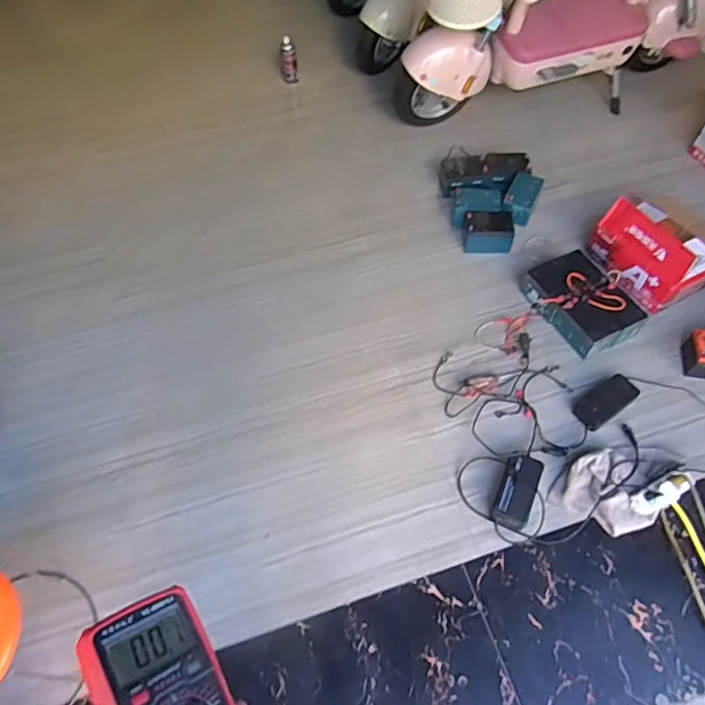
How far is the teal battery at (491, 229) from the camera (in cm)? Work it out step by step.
Opposite edges: (462, 232), (514, 232)
True span ≈ 16.8 cm
Span in the image = 514 − 462 = 52 px
Focal length ≈ 540 px
Depth = focal length × true span / span in the image = 540 × 16.8 / 52 = 174.5 cm
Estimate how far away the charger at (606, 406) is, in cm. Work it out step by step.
Opposite edges: (578, 420), (629, 381)
True span ≈ 17.2 cm
Span in the image = √((629 − 578)² + (420 − 381)²) = 64 px
Depth = focal length × true span / span in the image = 540 × 17.2 / 64 = 145.1 cm
